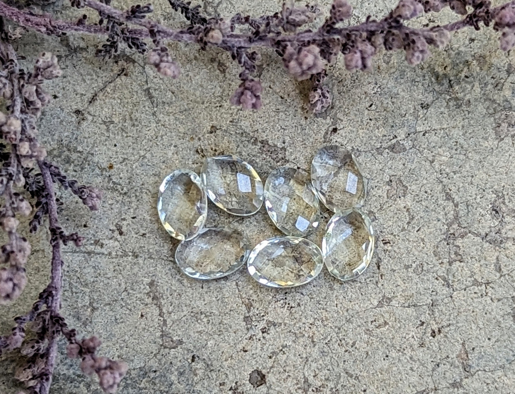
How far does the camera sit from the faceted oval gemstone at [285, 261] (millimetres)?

about 125 mm

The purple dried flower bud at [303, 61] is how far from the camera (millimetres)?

about 109 mm

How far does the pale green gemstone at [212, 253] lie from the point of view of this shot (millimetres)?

about 125 mm

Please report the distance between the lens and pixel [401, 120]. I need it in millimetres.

about 128 mm

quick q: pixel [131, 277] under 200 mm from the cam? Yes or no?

yes

